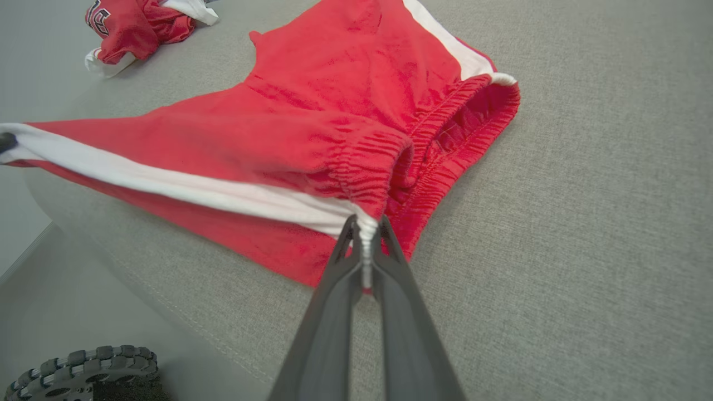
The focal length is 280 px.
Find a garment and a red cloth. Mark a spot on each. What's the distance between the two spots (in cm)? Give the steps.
Garment: pixel (370, 107), depth ≈ 20.7 cm
Red cloth: pixel (135, 24), depth ≈ 38.1 cm
Offset in the image plane ≈ 38.0 cm
Depth offset = 38.1 - 20.7 = 17.4 cm
Distance = √(offset in the image plane² + depth offset²) = √(38.0² + 17.4²) = 41.8 cm
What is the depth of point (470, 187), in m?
0.181
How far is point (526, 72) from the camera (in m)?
0.223
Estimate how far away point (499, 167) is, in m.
0.184
